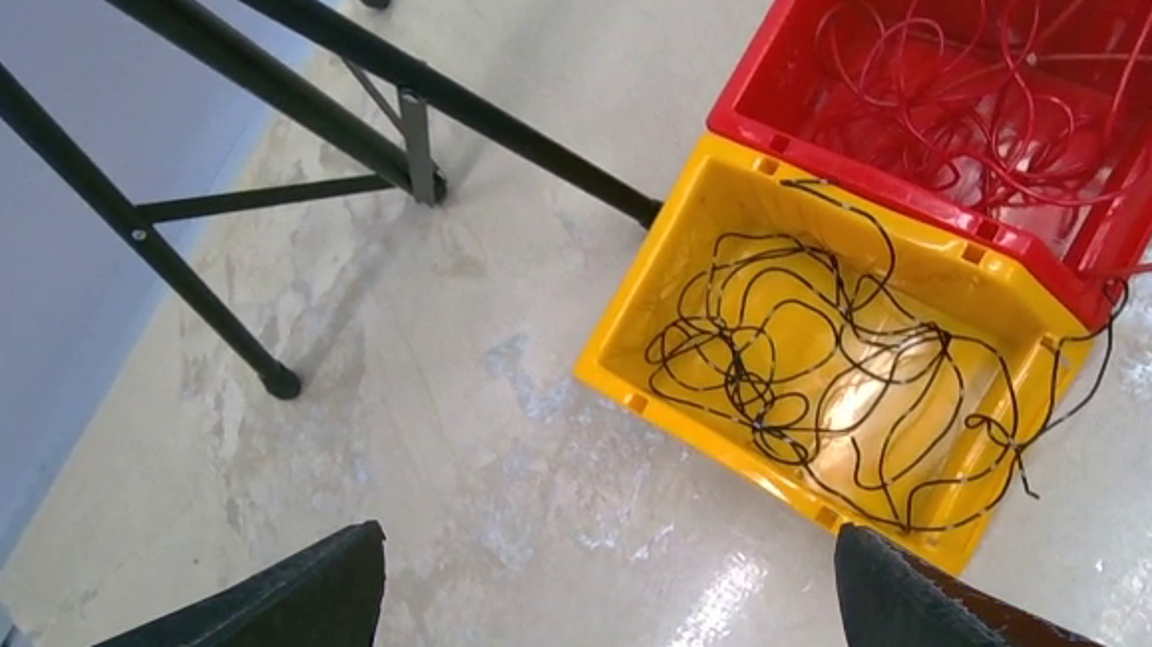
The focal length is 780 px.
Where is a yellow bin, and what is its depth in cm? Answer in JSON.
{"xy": [886, 415], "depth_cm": 36.3}
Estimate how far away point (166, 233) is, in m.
0.527
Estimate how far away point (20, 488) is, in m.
0.546
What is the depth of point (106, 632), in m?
0.502
